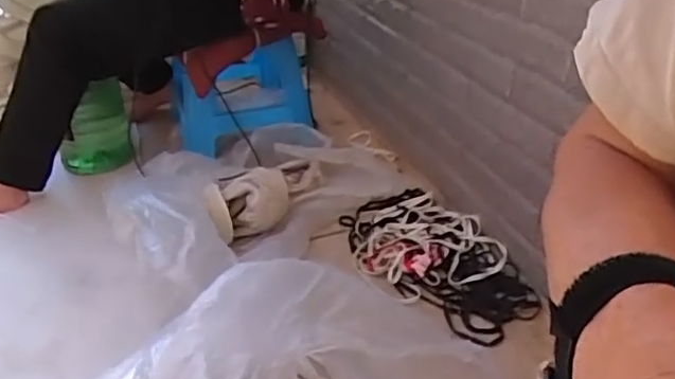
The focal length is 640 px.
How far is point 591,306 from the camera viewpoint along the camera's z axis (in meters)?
0.221

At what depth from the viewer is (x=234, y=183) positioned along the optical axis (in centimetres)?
120.5

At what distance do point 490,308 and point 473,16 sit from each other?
1.603ft

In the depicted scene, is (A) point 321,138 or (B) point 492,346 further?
(A) point 321,138

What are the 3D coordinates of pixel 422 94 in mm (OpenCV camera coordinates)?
(178, -199, 1350)

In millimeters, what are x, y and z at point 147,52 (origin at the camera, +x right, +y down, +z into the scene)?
(-409, -296, 1366)

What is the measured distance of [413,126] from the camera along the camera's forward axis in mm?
1432

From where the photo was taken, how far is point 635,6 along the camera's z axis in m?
0.264

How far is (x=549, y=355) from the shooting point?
98.7 centimetres

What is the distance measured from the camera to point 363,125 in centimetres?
169.5

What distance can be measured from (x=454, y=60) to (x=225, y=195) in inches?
19.25

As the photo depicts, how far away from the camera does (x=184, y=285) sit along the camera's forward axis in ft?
2.841

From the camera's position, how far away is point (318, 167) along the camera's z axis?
131.9cm

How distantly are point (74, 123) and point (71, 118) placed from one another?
1.5cm

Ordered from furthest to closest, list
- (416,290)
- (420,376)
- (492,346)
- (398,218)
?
(398,218) → (416,290) → (492,346) → (420,376)

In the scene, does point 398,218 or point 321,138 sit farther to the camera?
point 321,138

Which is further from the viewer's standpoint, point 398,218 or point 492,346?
point 398,218

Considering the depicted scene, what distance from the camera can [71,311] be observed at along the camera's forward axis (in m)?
1.038

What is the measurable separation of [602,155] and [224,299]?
0.404 metres

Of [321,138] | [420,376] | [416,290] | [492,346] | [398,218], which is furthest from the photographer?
[321,138]

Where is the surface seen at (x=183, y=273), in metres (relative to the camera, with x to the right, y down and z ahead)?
(-0.206, 0.113, 0.856)

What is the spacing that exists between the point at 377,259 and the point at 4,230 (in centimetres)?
70.3

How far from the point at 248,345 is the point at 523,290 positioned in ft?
2.030
